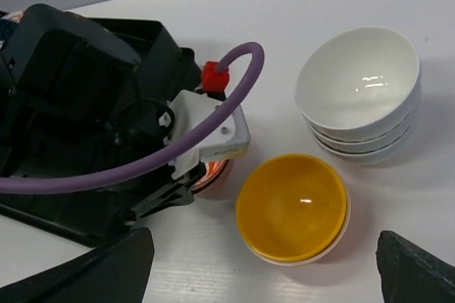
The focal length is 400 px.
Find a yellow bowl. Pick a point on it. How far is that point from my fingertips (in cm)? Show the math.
Where the fingertips would meet: at (261, 238), depth: about 14.9 cm
Yellow bowl: at (291, 207), depth: about 43.1 cm
Ahead = object depth - fingertip depth = 43.1 - 14.9 = 28.2 cm
Right of the fingertips: about 2.1 cm
Down from the fingertips: about 0.2 cm
Total distance = sqrt(ahead^2 + right^2 + down^2) = sqrt(28.2^2 + 2.1^2 + 0.2^2) = 28.3 cm
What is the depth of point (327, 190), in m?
0.410
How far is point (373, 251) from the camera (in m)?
0.420
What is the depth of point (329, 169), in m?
0.398
